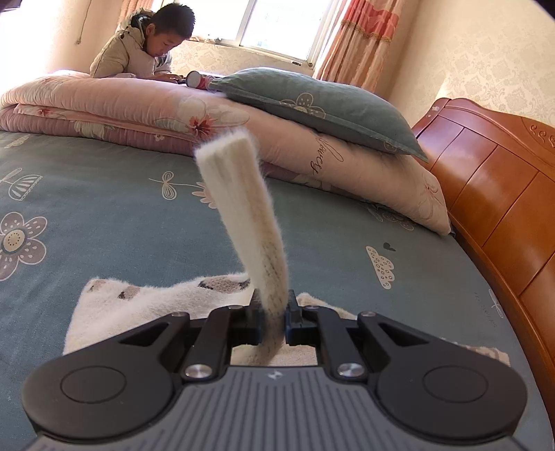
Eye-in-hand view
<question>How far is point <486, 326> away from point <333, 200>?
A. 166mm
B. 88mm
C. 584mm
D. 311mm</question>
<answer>C. 584mm</answer>
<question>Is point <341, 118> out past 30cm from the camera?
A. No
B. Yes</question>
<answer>B. Yes</answer>
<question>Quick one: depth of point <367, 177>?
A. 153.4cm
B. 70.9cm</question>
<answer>B. 70.9cm</answer>
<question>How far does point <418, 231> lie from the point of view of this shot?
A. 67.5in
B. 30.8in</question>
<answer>B. 30.8in</answer>
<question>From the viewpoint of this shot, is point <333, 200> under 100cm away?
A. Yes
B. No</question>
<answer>A. Yes</answer>
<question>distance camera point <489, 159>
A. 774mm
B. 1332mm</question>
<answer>A. 774mm</answer>
